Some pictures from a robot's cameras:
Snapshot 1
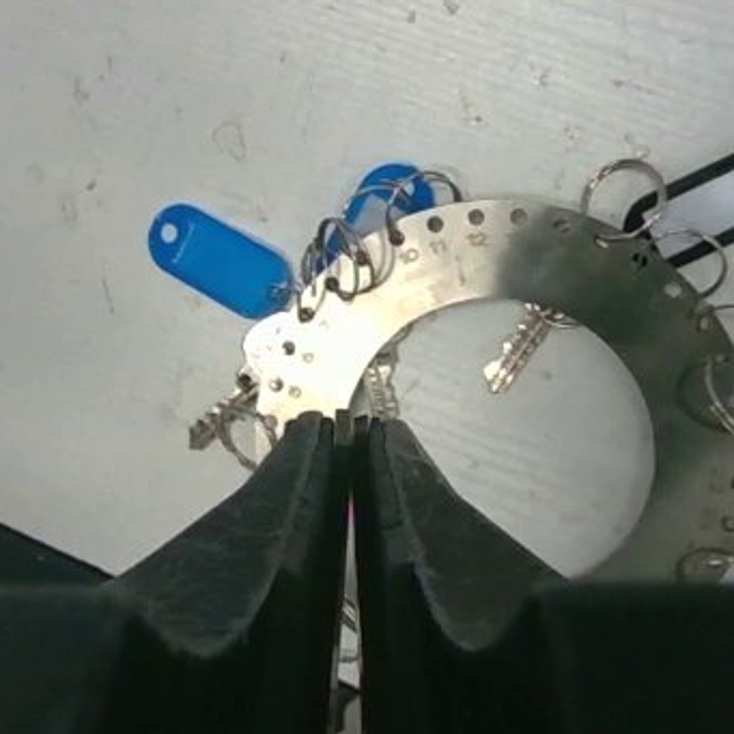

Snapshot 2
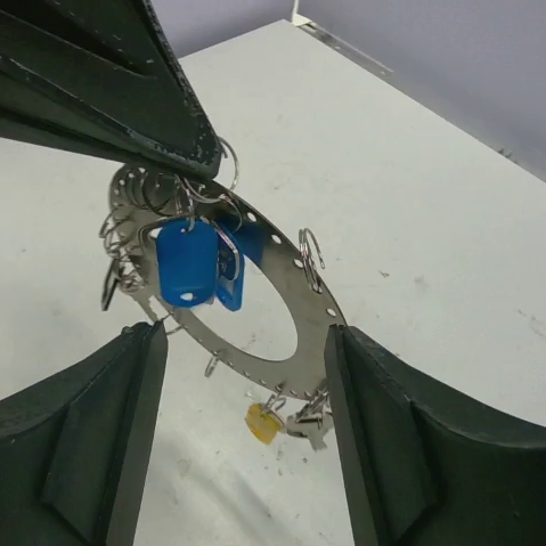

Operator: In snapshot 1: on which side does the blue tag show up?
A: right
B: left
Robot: B
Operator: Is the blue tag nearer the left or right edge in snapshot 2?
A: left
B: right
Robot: A
